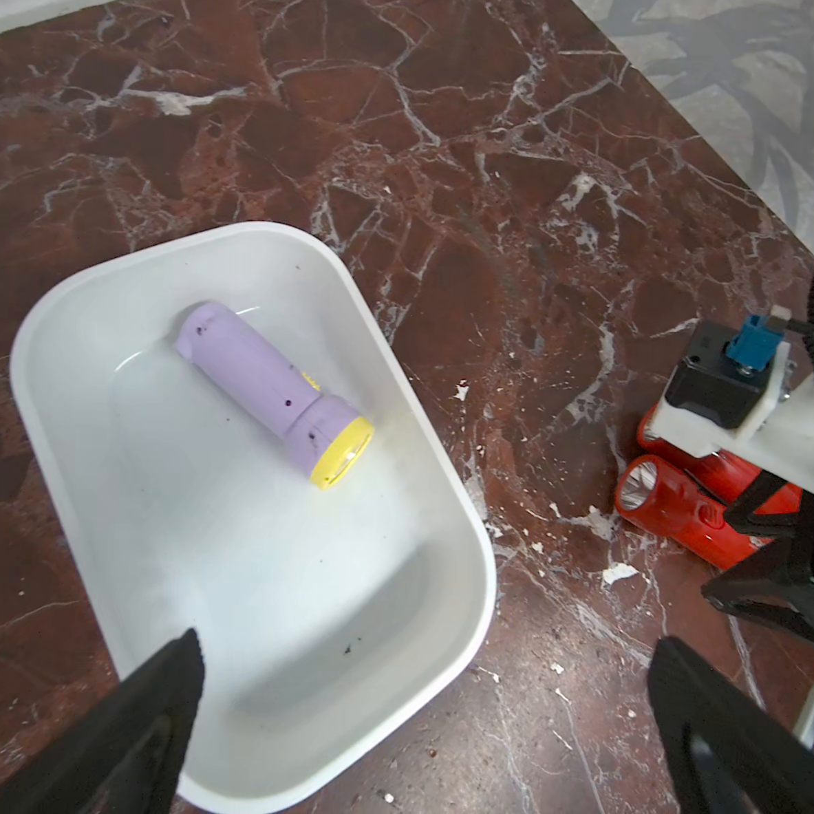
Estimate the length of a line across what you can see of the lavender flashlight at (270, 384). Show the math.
Real size ≈ 12.2 cm
Edge pixels: (193, 310), (352, 463)
Size in pixels = √((352 − 193)² + (463 − 310)²) = 221 px
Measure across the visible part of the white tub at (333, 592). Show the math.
Real size ≈ 24.6 cm
Edge pixels: (123, 257), (375, 743)
Size in pixels = √((375 − 123)² + (743 − 257)²) = 547 px
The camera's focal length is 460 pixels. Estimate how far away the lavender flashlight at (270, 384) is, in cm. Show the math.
Depth = focal length × real size ÷ size in pixels = 460 × 12.2 ÷ 221 = 25.4 cm
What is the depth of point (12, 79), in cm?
32.0
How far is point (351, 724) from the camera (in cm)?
21.2
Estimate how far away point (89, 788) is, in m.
0.07
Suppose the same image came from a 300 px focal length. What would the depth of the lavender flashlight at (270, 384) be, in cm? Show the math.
Depth = focal length × real size ÷ size in pixels = 300 × 12.2 ÷ 221 = 16.6 cm
